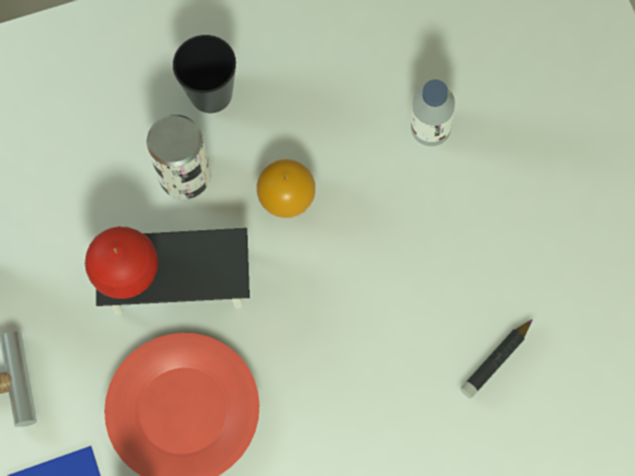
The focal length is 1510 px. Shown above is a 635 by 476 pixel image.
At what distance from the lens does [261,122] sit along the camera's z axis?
1907 mm

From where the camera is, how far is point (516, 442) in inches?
69.80

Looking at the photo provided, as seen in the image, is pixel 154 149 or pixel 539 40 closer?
pixel 154 149

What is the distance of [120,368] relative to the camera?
5.892 feet

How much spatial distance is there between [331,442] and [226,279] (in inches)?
9.00

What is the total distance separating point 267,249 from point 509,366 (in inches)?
12.82

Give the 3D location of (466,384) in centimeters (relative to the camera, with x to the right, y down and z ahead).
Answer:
(17.5, 17.2, 177.9)

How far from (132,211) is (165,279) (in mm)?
133

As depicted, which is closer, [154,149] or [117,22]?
[154,149]

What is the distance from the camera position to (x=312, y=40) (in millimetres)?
1941

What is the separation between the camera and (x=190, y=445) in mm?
1777

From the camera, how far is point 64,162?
6.224 ft

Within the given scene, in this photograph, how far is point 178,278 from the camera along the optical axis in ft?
5.844

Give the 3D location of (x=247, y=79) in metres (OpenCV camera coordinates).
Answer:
(-0.089, -0.201, 1.926)

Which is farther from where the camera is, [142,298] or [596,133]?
[596,133]

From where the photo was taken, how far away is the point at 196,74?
1.913m

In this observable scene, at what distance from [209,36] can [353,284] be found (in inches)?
13.76
